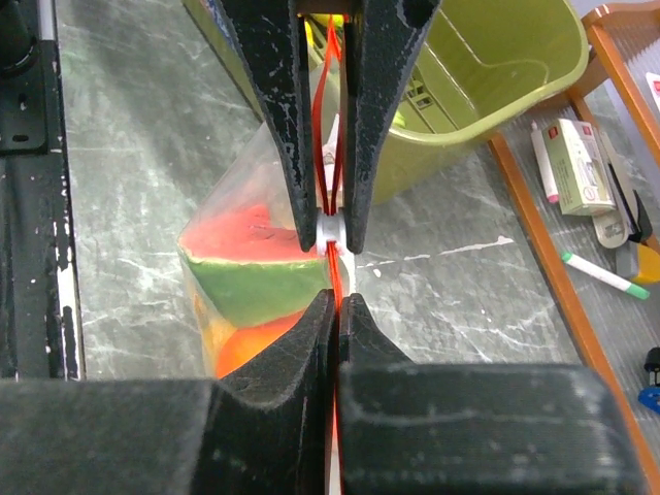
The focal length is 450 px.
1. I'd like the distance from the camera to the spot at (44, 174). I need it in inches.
The camera is 15 in from the spot at (44, 174).
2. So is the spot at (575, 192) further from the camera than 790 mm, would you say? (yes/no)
No
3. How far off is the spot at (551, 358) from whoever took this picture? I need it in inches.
18 in.
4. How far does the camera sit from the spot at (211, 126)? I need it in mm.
About 441 mm.
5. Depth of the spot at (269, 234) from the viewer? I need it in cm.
21 cm.
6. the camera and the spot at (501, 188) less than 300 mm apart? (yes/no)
No
